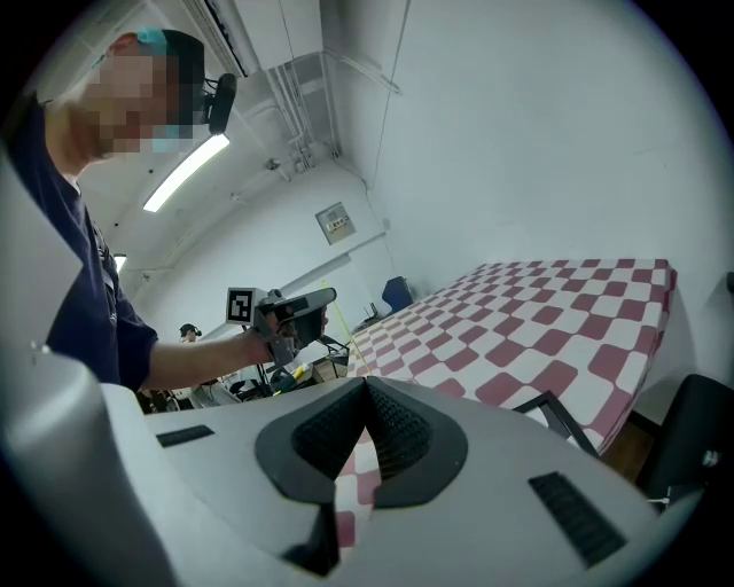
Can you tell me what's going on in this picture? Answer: A person in a dark blue shirt with a device strapped to their head holds a gripper device beside a checkered surface in a white-walled room, seen past another gripper's jaws.
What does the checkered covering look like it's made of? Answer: It looks like fabric or a thin plastic sheet.
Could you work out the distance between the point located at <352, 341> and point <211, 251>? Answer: 3.28 m
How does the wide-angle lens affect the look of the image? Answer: Strong fisheye distortion with dark corners.
